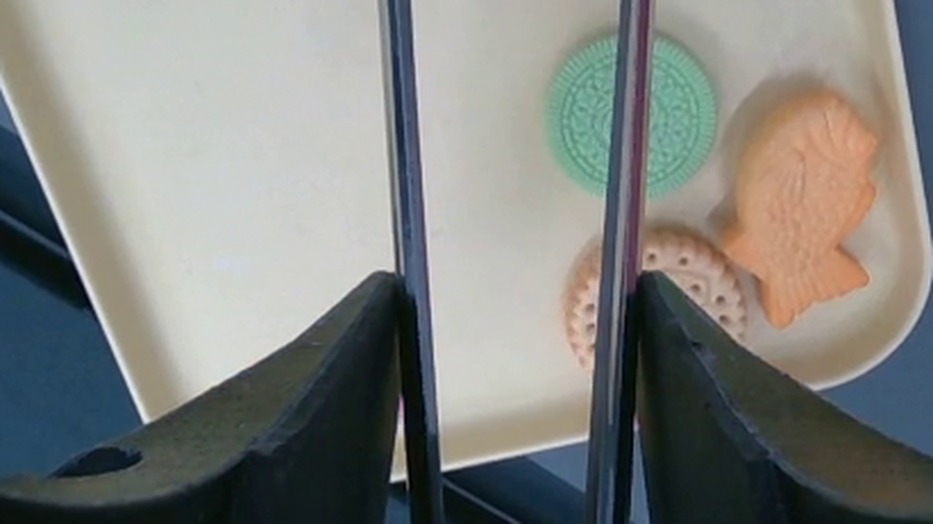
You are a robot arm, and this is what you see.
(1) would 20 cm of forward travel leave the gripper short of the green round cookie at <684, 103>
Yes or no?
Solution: no
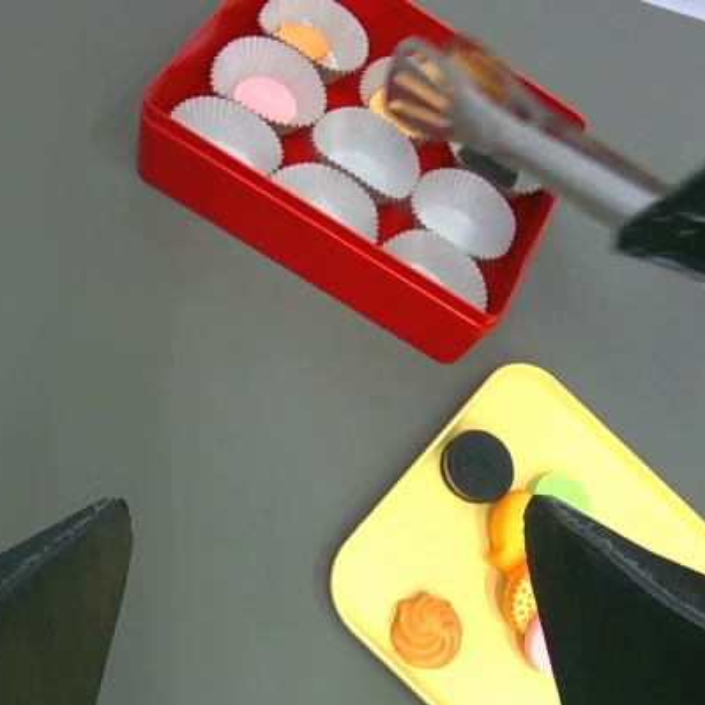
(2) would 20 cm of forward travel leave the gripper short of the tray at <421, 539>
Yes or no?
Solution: no
